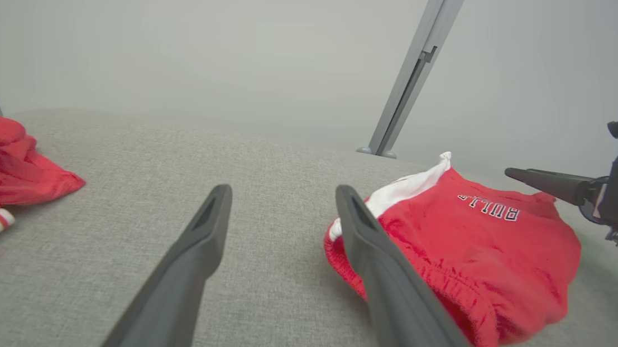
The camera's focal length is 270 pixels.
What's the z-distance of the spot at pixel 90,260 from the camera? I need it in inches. About 7 in
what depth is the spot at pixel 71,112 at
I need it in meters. About 0.34 m
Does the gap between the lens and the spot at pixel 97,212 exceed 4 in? Yep
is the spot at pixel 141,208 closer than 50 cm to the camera Yep
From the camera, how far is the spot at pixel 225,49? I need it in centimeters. About 57 cm
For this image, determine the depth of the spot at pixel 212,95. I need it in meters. About 0.62 m
